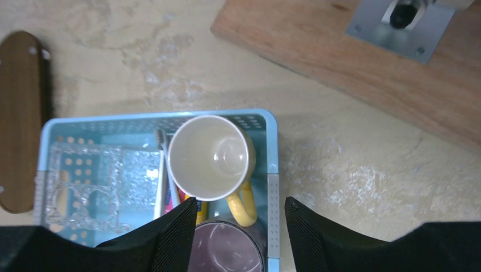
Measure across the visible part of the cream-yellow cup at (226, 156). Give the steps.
Actual size: about 7.6 cm
Edges: (202, 200), (242, 130)
Size in the image = sqrt((242 - 202)^2 + (200 - 130)^2) = 81 px
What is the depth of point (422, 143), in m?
0.28
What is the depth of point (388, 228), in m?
0.28
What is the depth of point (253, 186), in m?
0.32
